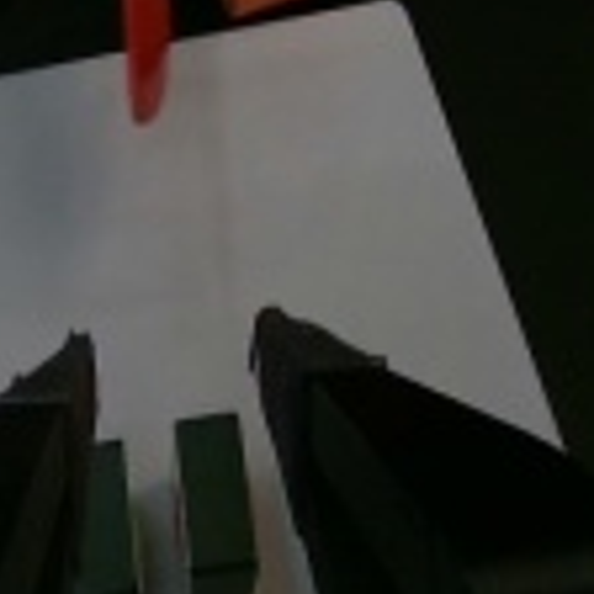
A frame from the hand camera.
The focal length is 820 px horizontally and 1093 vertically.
how far away is the sushi at column 220, row 501 from the camera in this shot
0.236 m from the camera.
Not the pixel distance, the real one: how far is the point at column 182, row 320 from the point at column 495, row 114?
I'd say 0.148 m.
does the board at column 283, row 182 sit further than 0.14 m away from the lens
Reply YES or NO.
YES
Depth estimate for the point at column 45, row 379, please.
It's about 0.118 m away.
